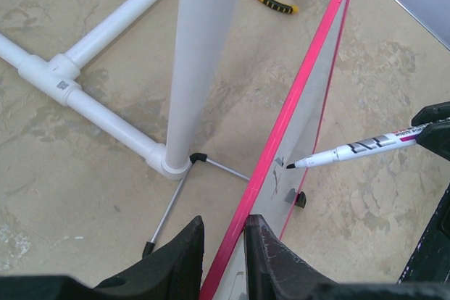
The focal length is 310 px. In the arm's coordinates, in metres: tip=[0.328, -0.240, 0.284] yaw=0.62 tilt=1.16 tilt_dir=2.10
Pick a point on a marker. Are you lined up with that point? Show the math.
Marker: pixel (398, 140)
Going straight down, the gripper lands at: (229, 219)
Gap right in the picture ~ 0.097 m
Gap up in the picture ~ 0.048 m
Picture right, in the arm's axes = (cos(yaw), sin(yaw)) = (cos(0.62), sin(0.62)) = (0.814, 0.581)
Picture up, in the arm's axes = (-sin(yaw), cos(yaw)) = (-0.581, 0.814)
Move = gap right * picture right + gap up * picture up = 0.097 * (0.814, 0.581) + 0.048 * (-0.581, 0.814) = (0.051, 0.095) m
Goal = tip + move = (0.328, -0.240) + (0.051, 0.095) = (0.379, -0.145) m
Length of the move = sqrt(0.051**2 + 0.095**2) = 0.108 m
Lined up (within 0.02 m)? 0.108 >= 0.02, so no
